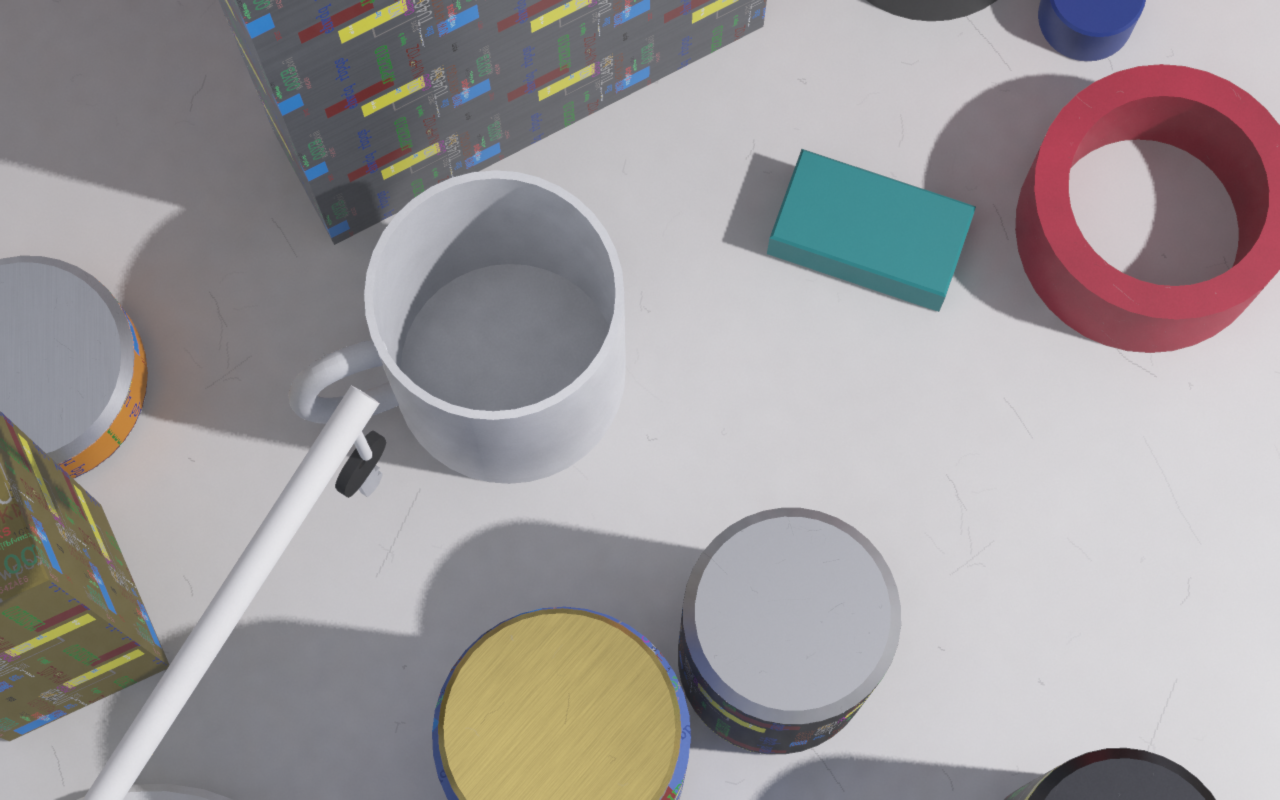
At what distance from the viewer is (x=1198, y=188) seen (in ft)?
3.150

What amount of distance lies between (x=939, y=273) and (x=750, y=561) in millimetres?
174

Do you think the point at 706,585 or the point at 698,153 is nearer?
the point at 706,585

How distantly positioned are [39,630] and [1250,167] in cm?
48.4

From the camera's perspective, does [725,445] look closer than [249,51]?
No

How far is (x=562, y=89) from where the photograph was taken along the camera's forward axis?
3.036 ft

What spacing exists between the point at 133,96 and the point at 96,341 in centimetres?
11.8

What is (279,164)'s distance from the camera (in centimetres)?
96.2

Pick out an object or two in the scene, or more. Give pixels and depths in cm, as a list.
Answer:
- key (362, 469): 70.2 cm

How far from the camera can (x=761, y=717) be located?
0.802 m

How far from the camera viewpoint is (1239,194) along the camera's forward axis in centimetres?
94.8

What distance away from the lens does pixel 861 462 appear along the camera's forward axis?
93.3 centimetres

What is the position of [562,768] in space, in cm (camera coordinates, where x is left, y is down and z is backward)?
(2.5, 11.8, -77.0)

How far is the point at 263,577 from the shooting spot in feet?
2.138

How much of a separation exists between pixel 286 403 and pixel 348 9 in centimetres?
21.9

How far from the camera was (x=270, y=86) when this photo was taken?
0.790 meters

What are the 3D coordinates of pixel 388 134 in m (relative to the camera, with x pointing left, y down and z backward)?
(0.092, -0.097, -0.877)

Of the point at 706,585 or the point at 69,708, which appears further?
the point at 69,708
